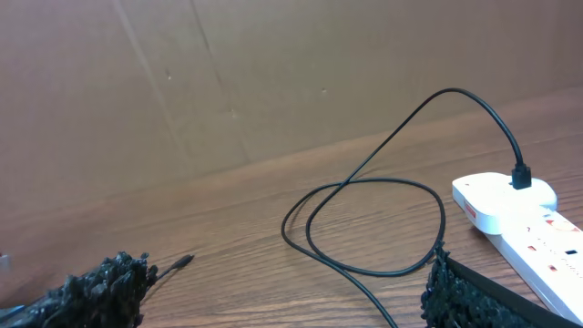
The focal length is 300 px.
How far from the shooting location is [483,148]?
18.06 inches

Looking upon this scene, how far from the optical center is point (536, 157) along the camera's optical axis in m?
0.402

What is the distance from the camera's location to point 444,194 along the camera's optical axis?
386 mm

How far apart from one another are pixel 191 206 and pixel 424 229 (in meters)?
0.403

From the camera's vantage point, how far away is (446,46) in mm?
539

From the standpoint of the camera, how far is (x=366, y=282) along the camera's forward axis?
30.1 centimetres

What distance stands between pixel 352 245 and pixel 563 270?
18.7cm

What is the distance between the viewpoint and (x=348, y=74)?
1.874 feet

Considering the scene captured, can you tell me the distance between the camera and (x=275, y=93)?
59.5cm

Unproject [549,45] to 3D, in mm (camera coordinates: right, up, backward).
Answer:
(471, 212, -529)

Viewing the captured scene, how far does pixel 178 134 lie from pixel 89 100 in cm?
19.6

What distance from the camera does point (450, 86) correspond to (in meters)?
0.569

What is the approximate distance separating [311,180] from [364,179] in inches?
3.63

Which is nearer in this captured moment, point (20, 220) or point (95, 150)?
point (95, 150)

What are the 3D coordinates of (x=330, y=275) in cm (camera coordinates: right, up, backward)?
(4.5, -12.4, -32.3)

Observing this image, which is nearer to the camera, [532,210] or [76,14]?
[532,210]

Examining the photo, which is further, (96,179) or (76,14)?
(96,179)
